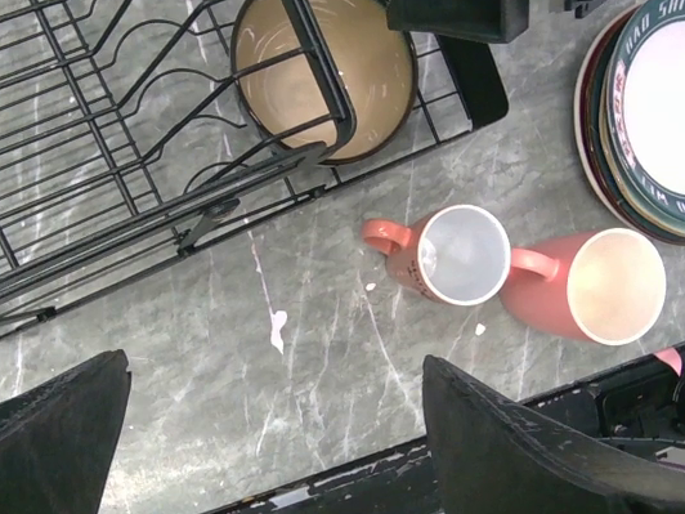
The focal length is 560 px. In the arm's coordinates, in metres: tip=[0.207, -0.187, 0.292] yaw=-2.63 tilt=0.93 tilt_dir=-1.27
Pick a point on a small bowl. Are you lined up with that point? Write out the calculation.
Small bowl: at (371, 49)
Going straight down, the gripper lands at: (190, 327)
Gap right in the picture ≈ 0.104 m
Gap up in the picture ≈ 0.181 m
Picture right, in the arm's axes = (cos(yaw), sin(yaw)) = (cos(-2.63), sin(-2.63)) = (-0.872, -0.490)
Picture up, in the arm's axes = (-sin(yaw), cos(yaw)) = (0.490, -0.872)
Move = gap right × picture right + gap up × picture up = 0.104 × (-0.872, -0.490) + 0.181 × (0.490, -0.872) = (-0.002, -0.209) m
Goal = tip + move = (0.207, -0.187) + (-0.002, -0.209) = (0.205, -0.396) m
Length of the move = √((-0.002)² + (-0.209)²) = 0.209 m
Lined up (within 0.02 m)? 0.209 ≥ 0.02, so no
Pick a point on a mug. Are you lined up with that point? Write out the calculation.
Mug: at (451, 253)
Going straight down, the gripper lands at: (190, 327)
Gap right in the picture ≈ 0.185 m
Gap up in the picture ≈ 0.056 m
Picture right, in the arm's axes = (cos(yaw), sin(yaw)) = (cos(-2.63), sin(-2.63)) = (-0.872, -0.490)
Picture up, in the arm's axes = (-sin(yaw), cos(yaw)) = (0.490, -0.872)
Move = gap right × picture right + gap up × picture up = 0.185 × (-0.872, -0.490) + 0.056 × (0.490, -0.872) = (-0.134, -0.139) m
Goal = tip + move = (0.207, -0.187) + (-0.134, -0.139) = (0.073, -0.326) m
Length of the move = √((-0.134)² + (-0.139)²) = 0.193 m
Lined up (within 0.02 m)? 0.193 ≥ 0.02, so no
